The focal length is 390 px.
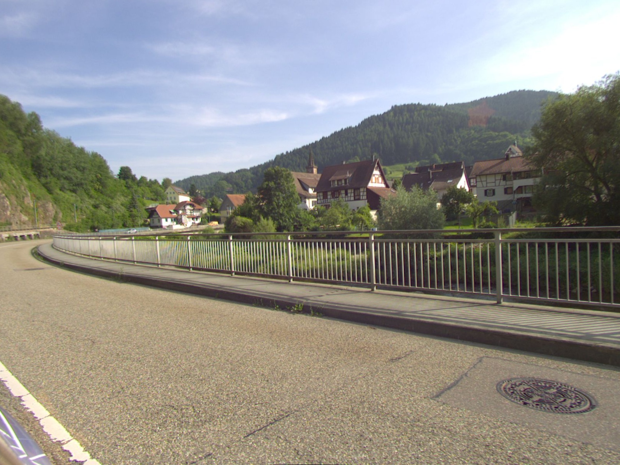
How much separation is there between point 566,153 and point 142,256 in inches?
1639

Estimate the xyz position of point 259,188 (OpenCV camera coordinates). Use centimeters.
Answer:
(-870, -729, 6597)

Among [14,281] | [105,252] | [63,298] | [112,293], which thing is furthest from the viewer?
[105,252]

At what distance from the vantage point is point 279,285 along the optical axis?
355 inches

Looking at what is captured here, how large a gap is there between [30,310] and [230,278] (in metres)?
4.40

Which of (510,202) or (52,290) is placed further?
(510,202)

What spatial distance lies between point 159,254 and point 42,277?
4604 millimetres

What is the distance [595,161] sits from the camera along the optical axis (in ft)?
121

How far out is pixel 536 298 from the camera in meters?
5.90

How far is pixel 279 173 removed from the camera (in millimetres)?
66792

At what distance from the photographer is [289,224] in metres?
64.3

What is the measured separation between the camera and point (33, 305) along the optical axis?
8.52 meters

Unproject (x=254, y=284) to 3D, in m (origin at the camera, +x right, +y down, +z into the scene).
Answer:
(-1.35, 1.22, 9.44)

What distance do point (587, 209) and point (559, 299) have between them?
3726cm

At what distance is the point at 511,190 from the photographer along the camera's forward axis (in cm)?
7033

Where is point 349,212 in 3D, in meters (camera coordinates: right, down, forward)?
(7.38, -3.68, 72.69)

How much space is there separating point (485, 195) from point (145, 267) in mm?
70815

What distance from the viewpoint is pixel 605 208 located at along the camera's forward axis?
116 feet

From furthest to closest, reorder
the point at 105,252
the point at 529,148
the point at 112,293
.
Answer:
the point at 529,148 > the point at 105,252 > the point at 112,293

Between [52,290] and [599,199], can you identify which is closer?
[52,290]

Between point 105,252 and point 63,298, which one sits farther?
point 105,252

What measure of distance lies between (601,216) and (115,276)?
4083cm

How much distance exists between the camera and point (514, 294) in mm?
6093
